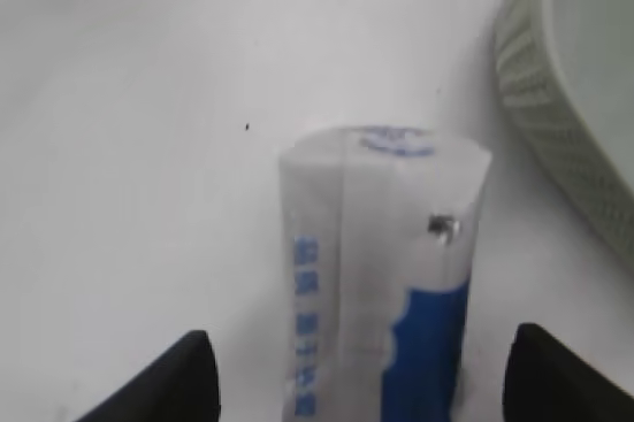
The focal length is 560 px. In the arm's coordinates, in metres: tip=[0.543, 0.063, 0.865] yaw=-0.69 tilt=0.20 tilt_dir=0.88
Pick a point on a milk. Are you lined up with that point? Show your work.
Milk: pixel (375, 309)
Going straight down, the gripper lands at: (365, 373)
Offset right in the image ≈ 0.001 m
Offset up in the image ≈ 0.018 m
Image right, in the arm's axes = (cos(yaw), sin(yaw)) = (cos(-0.69), sin(-0.69)) = (0.771, -0.637)
Image up, in the arm's axes = (-sin(yaw), cos(yaw)) = (0.637, 0.771)
Move = offset right × image right + offset up × image up = 0.001 × (0.771, -0.637) + 0.018 × (0.637, 0.771) = (0.012, 0.013) m
Goal = tip + move = (0.543, 0.063) + (0.012, 0.013) = (0.555, 0.076) m
Length of the move = √(0.012² + 0.013²) = 0.018 m
Lined up (within 0.02 m)? 0.018 < 0.02, so yes
